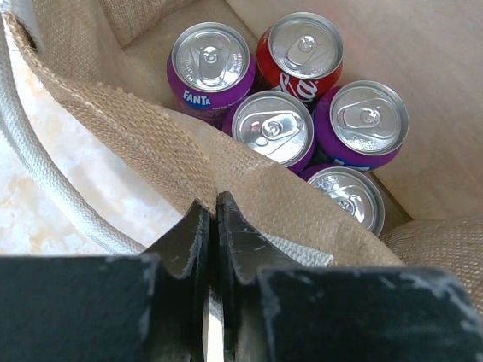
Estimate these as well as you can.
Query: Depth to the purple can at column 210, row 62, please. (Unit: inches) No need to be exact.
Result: About 9 in.
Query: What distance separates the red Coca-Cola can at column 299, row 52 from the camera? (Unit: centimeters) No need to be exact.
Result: Roughly 23 cm from the viewpoint.
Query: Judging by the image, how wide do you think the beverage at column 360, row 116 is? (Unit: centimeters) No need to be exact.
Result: It's about 6 cm across.
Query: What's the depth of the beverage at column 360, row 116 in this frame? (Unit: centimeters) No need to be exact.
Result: It's roughly 22 cm from the lens.
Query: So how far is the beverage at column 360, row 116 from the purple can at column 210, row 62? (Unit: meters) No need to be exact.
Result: The distance is about 0.11 m.
